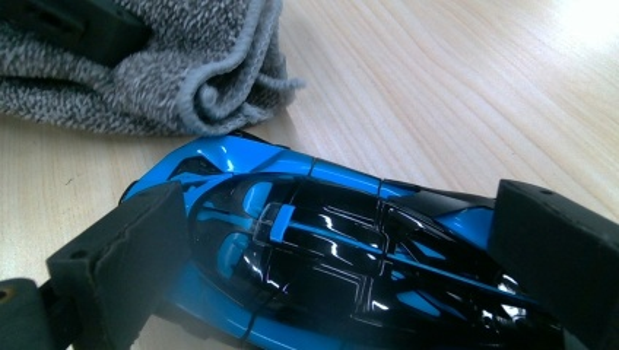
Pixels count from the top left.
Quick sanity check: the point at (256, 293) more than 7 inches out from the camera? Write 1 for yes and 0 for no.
0
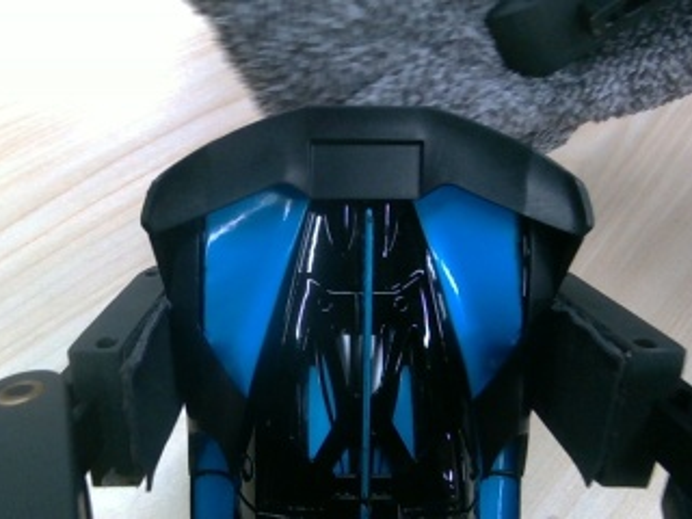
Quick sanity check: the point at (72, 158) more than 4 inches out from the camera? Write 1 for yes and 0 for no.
1
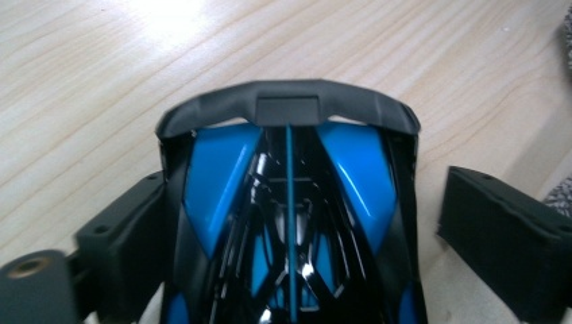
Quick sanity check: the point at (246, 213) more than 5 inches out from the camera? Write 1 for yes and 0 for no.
0
